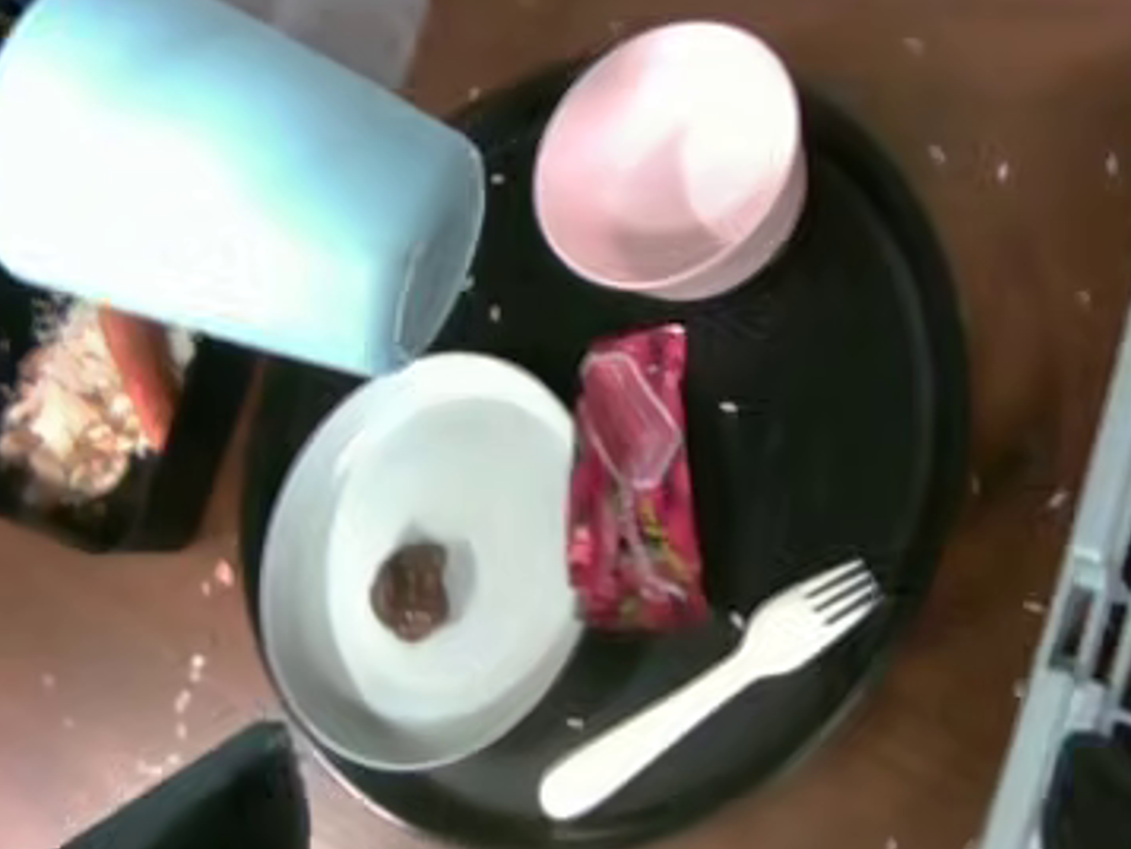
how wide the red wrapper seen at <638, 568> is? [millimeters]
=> About 49 mm across.
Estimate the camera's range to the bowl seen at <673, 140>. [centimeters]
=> Its depth is about 48.1 cm.
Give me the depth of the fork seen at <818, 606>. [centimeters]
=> About 38.6 cm from the camera.
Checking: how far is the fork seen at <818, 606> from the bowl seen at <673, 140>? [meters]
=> Around 0.227 m.
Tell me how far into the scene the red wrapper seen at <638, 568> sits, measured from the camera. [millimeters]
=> Maybe 406 mm.
